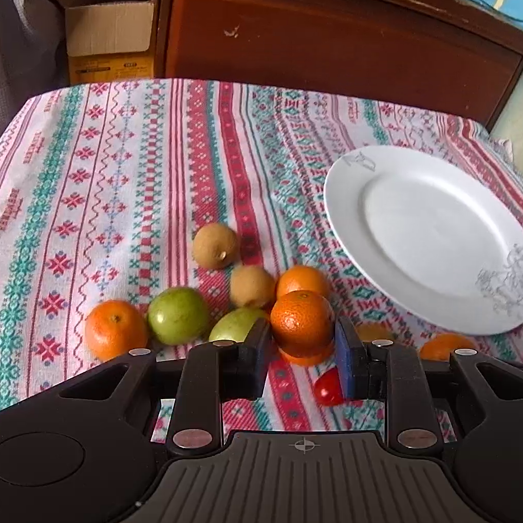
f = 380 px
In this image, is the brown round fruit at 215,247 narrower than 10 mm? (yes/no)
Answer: no
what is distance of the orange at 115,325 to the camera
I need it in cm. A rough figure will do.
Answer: 16 cm
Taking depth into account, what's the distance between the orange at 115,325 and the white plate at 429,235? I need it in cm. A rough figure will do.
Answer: 24 cm
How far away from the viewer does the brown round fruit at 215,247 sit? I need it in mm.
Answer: 223 mm
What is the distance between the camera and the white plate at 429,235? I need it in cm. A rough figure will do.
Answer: 31 cm
